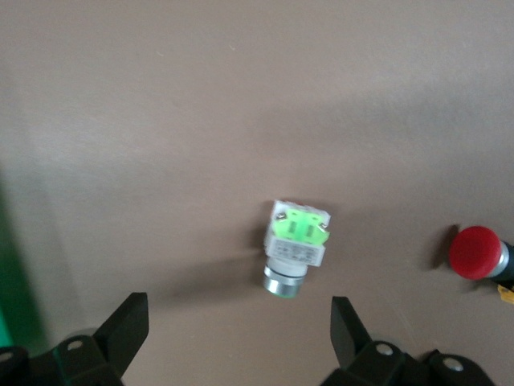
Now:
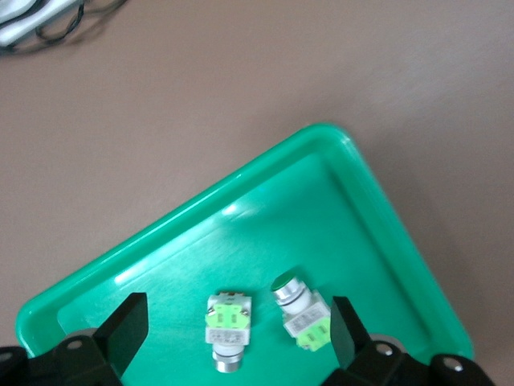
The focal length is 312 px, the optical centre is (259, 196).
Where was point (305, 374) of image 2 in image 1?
out of view
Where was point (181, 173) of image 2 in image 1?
out of view
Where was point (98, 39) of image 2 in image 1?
out of view
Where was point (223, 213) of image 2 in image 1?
out of view
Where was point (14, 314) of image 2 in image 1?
out of view
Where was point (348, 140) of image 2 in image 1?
out of view
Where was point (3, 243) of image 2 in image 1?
out of view
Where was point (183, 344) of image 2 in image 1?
out of view
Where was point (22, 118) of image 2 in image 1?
out of view
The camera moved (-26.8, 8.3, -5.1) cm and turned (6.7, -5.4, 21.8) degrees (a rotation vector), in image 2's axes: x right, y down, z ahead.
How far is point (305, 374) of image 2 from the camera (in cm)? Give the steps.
Same point in image 1: out of view, so can't triangulate
Estimated depth: about 29.4 cm
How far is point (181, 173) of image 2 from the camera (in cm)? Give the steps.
Same point in image 1: out of view, so can't triangulate
Estimated depth: about 28.4 cm
